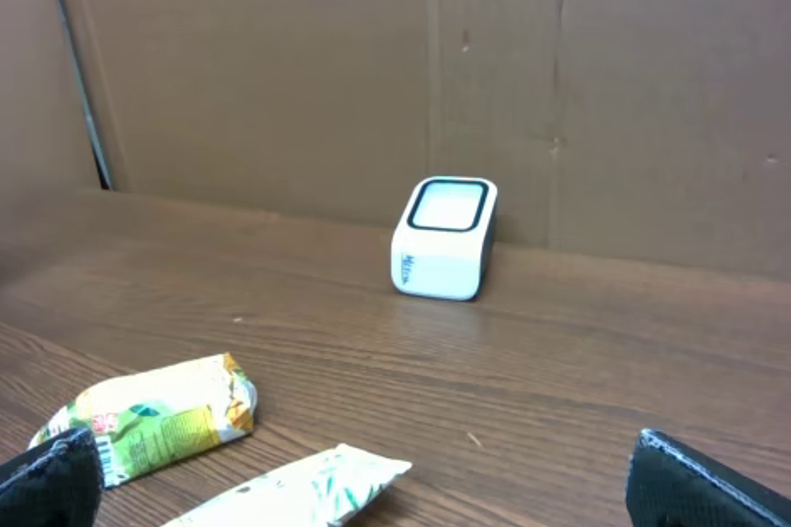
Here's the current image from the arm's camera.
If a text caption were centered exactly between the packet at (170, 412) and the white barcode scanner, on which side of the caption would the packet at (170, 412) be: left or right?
Left
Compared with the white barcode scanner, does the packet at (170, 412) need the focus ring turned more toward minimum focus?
Yes
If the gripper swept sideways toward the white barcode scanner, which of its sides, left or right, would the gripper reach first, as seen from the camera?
Left
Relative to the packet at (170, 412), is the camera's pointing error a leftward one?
No
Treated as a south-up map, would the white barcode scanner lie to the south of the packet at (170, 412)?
Yes
